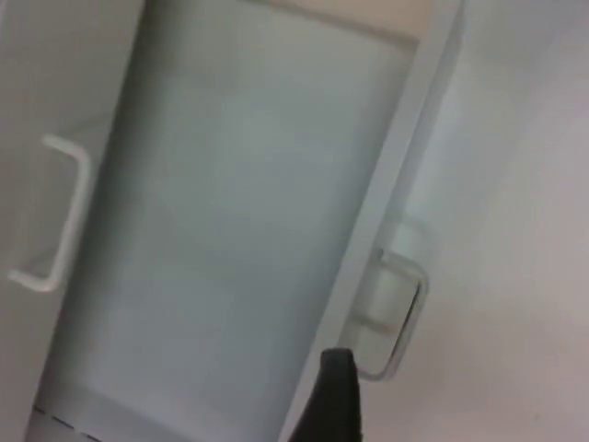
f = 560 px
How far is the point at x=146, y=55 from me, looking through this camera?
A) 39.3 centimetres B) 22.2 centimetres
A
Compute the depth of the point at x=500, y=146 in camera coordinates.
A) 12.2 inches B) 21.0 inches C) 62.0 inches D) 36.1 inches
A
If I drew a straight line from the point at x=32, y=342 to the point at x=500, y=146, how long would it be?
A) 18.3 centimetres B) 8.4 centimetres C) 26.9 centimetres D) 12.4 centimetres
C
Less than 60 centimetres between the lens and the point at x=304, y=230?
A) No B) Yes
B
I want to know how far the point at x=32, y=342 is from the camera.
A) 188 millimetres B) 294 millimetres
B
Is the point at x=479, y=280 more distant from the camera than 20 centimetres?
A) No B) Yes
B
